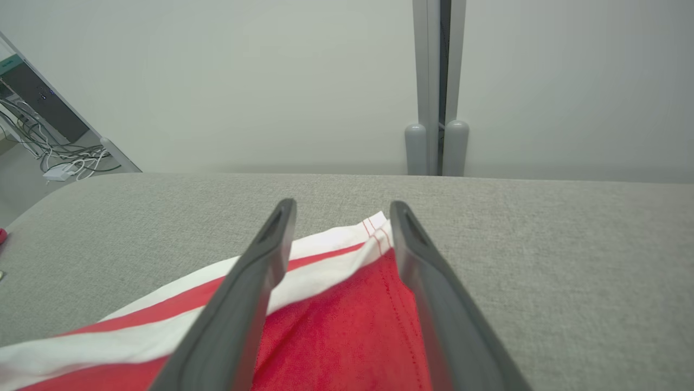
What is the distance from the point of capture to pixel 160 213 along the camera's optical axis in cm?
27.9

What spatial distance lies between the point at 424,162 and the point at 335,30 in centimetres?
27.5

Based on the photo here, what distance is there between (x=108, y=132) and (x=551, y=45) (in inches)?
43.51

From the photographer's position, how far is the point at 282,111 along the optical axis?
541 mm

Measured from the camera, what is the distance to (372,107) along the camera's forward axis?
1.558 ft

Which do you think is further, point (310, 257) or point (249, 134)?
point (249, 134)

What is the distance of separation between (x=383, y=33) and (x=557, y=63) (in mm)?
240

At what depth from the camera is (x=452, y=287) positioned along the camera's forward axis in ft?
0.230

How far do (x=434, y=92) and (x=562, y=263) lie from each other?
34.4 centimetres

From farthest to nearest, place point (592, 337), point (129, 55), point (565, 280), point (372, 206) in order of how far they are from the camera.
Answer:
point (129, 55) → point (372, 206) → point (565, 280) → point (592, 337)

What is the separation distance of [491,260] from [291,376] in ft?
0.438

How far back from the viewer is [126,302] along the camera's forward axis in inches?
7.90

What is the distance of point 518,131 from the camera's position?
0.437 m

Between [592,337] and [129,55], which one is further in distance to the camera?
[129,55]

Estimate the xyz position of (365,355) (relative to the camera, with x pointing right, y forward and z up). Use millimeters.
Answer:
(10, 140, -87)

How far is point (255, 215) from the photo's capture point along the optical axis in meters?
0.242

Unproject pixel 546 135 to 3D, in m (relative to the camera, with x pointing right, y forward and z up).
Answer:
(0.329, 0.428, 0.093)

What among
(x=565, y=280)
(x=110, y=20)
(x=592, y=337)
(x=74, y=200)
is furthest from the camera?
(x=110, y=20)

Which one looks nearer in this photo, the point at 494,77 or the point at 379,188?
the point at 379,188

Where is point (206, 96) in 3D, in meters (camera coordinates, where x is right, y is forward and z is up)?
(-0.304, 0.571, 0.207)

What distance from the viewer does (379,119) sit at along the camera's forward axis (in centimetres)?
49.0

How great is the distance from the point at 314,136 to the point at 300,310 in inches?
17.76

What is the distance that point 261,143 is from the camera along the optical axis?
635 millimetres
